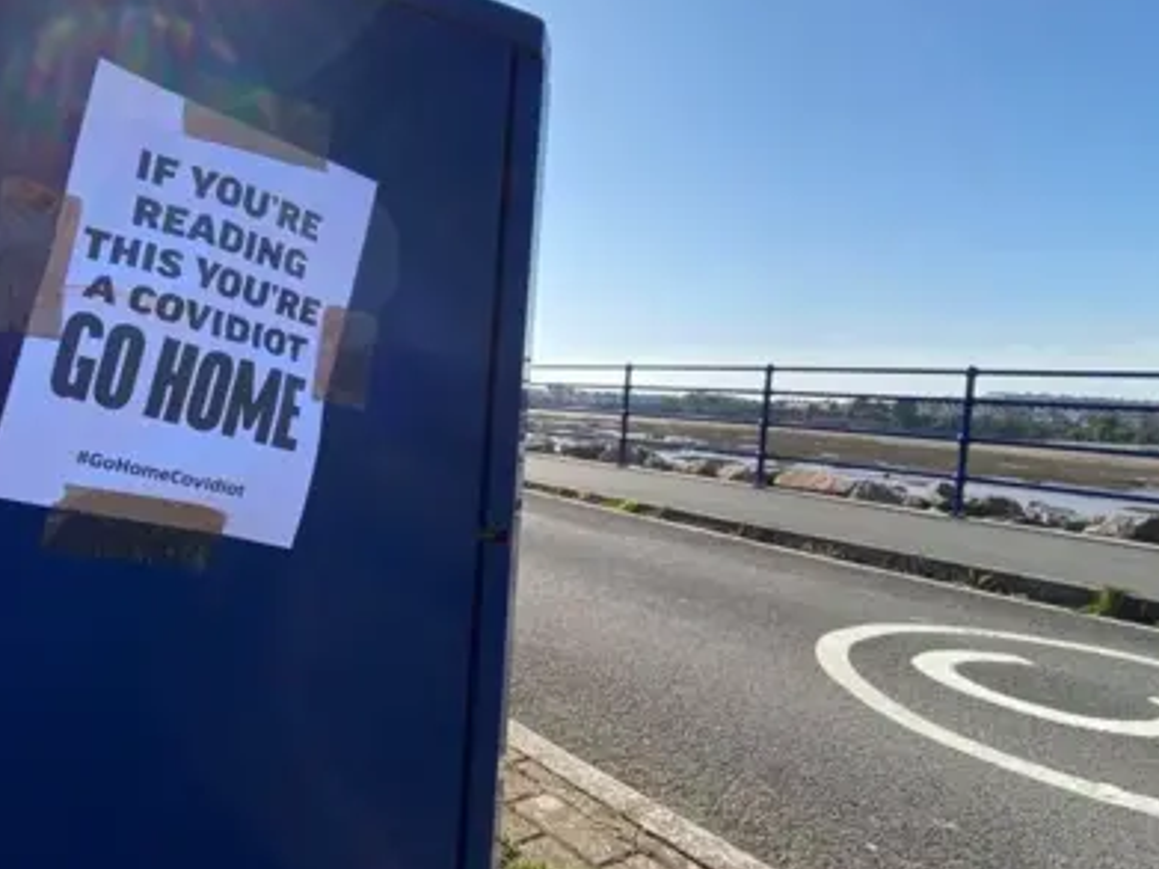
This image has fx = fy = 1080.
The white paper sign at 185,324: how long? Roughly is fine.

275 millimeters

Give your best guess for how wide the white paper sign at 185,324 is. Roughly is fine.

181 millimeters

